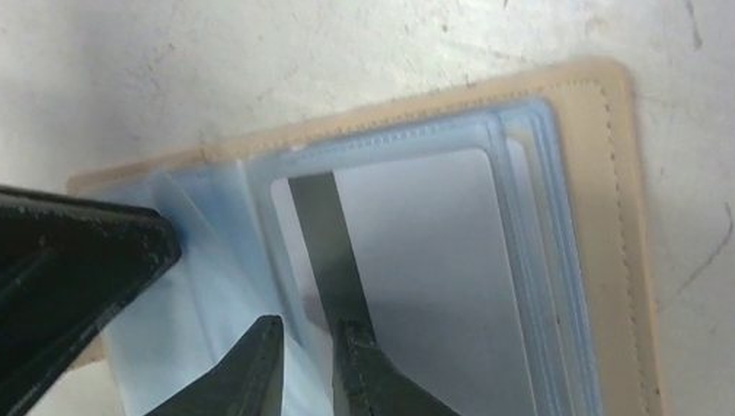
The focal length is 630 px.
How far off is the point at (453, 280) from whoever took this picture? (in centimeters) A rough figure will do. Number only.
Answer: 15
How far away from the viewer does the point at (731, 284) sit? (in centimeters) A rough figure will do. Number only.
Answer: 12
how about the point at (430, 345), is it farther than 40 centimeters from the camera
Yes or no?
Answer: No
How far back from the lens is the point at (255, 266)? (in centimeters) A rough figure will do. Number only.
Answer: 17
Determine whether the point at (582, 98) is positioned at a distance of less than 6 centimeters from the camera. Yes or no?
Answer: No
